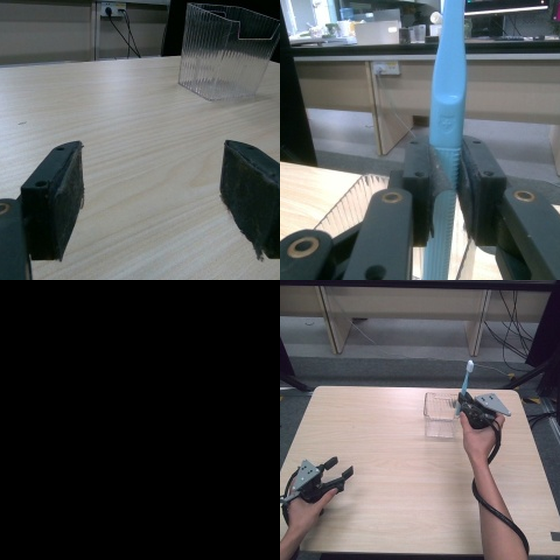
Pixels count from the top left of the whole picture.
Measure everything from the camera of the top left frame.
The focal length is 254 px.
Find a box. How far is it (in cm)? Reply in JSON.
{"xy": [227, 49], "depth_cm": 31.4}
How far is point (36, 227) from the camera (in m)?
0.069
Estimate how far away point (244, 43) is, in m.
0.321
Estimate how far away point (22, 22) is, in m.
1.329
